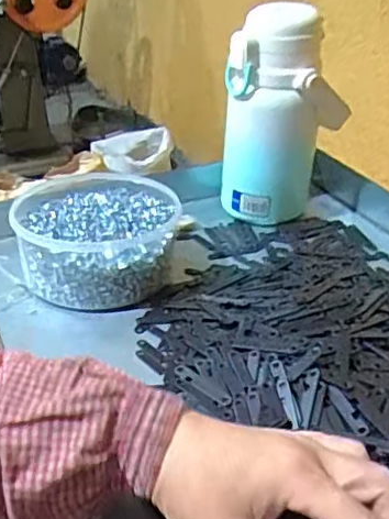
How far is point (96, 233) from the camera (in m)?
0.560
